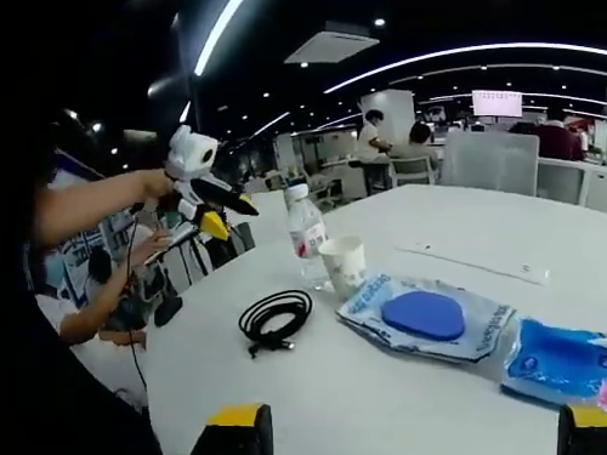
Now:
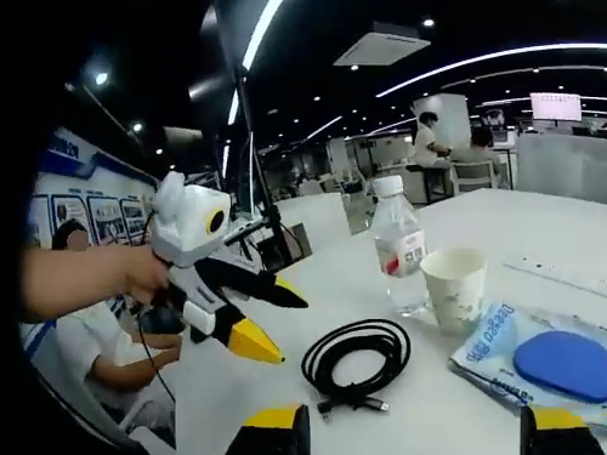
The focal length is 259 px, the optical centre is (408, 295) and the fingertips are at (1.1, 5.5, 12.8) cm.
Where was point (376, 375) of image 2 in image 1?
[286, 325]
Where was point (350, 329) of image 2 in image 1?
[273, 298]
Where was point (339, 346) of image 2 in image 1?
[266, 311]
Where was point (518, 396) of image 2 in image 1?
[379, 334]
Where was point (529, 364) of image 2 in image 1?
[391, 313]
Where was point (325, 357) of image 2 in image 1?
[257, 319]
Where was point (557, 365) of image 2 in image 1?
[413, 314]
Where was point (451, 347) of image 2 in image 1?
[339, 305]
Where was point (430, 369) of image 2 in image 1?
[324, 321]
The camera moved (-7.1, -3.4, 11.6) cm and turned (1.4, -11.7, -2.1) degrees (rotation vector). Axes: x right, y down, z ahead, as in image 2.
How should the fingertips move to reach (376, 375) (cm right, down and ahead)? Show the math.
Same point in image 1: (286, 325)
Lens distortion: small
Without the rotation = (286, 325) rotated by (-1.4, 11.7, 2.1) degrees = (344, 326)
Disparity in y = 326 − 375 = -49 px
Pixels from centre = 326 − 295 = 31 px
Depth = (focal length × move down − pixels from centre × move ahead) ÷ disparity = (259 × (-3.4) − 31 × 11.6) ÷ (-49) = (-880.6 − 359.6) ÷ (-49) = -1240.2 ÷ (-49) = 25.3 cm
Right of the camera ≈ -3.2 cm
Down from the camera ≈ 8.1 cm
Offset = (right, down, depth) − fingertips = (-3.2, 8.1, 25.3) − (1.1, 5.5, 12.8) = (-4.3, 2.6, 12.5) cm
Between the fingers? no
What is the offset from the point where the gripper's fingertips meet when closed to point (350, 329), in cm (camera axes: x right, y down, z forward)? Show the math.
Same point in image 1: (273, 298)
Lens distortion: large, but it mostly cancels out here
Without the rotation = (273, 298) rotated by (-1.4, 11.7, 2.1) degrees = (334, 300)
Disparity in y = 300 − 329 = -29 px
Pixels from centre = 300 − 295 = 5 px
Depth = (focal length × move down − pixels from centre × move ahead) ÷ disparity = (259 × (-3.4) − 5 × 11.6) ÷ (-29) = (-880.6 − 58) ÷ (-29) = -938.6 ÷ (-29) = 32.4 cm
Right of the camera ≈ -7.5 cm
Down from the camera ≈ 4.4 cm
Offset = (right, down, depth) − fingertips = (-7.5, 4.4, 32.4) − (1.1, 5.5, 12.8) = (-8.6, -1.1, 19.6) cm
Between the fingers? no
